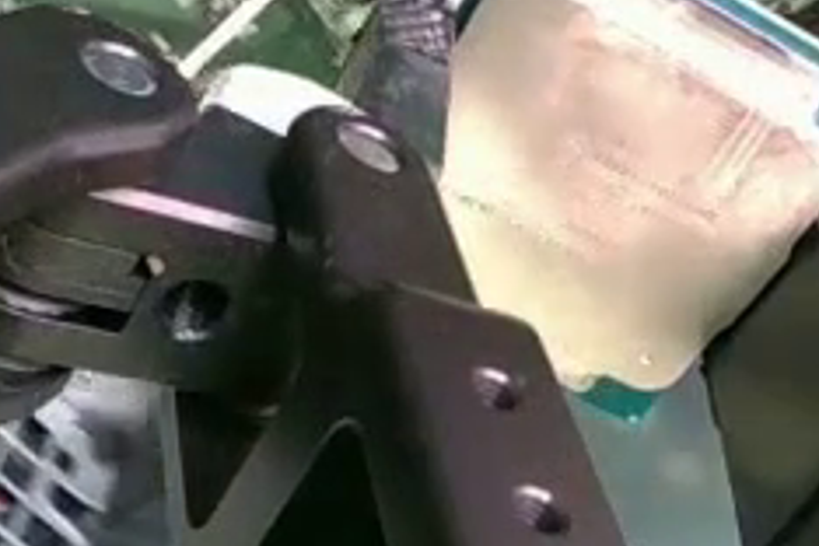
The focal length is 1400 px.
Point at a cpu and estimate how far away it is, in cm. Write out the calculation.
Location: (649, 155)
Edge pixels: (450, 68), (781, 264)
Apparent span = √((781 − 450)² + (264 − 68)²) = 385 px
True span ≈ 4.1 cm
Depth = focal length × true span / apparent span = 1400 × 4.1 / 385 = 14.9 cm
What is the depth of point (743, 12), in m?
0.140
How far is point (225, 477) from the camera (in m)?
0.106
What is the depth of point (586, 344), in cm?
15.7
